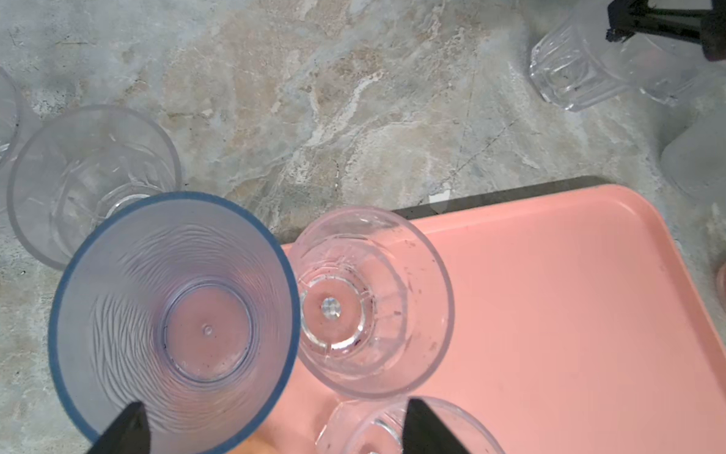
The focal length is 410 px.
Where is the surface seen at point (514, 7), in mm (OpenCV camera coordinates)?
(136, -192, 398)

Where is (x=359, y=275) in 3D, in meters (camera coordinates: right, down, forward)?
(-0.005, 0.030, 0.293)

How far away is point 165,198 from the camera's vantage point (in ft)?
0.455

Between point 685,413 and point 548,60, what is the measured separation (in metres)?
0.254

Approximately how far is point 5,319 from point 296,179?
212 mm

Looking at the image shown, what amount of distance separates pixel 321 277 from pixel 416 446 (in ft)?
0.648

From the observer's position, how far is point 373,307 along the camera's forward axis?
0.294 metres

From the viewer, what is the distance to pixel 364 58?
0.344 metres

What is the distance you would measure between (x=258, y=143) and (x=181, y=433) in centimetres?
20.6

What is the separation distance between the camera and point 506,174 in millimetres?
353

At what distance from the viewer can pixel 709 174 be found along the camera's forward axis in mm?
363

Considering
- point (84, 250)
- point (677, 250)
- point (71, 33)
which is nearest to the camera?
point (84, 250)

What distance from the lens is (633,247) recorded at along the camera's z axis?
0.362 metres

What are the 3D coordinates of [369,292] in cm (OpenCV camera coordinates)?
(0.2, 4.1, 29.5)

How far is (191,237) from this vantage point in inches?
6.38

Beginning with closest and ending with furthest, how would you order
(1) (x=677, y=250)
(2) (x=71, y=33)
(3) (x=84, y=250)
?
(3) (x=84, y=250), (2) (x=71, y=33), (1) (x=677, y=250)

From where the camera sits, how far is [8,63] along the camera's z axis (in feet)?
0.854

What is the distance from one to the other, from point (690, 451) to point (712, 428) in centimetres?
2.4

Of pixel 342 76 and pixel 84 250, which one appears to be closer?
pixel 84 250

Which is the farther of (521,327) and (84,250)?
(521,327)

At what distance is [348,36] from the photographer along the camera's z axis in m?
0.345

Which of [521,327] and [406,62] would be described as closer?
[521,327]

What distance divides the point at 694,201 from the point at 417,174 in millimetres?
228
